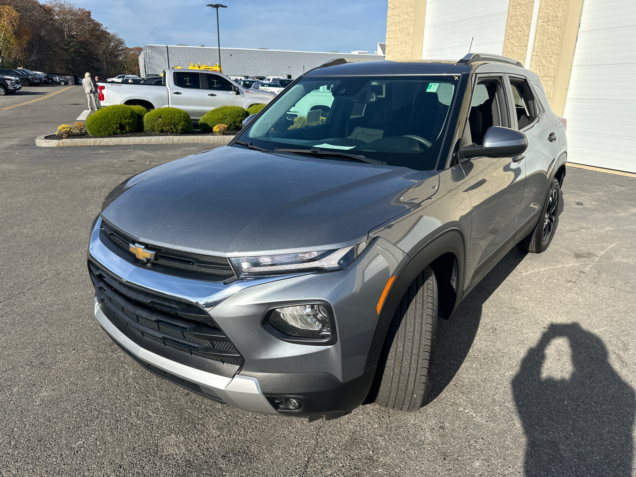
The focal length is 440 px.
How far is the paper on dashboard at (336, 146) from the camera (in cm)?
285.7
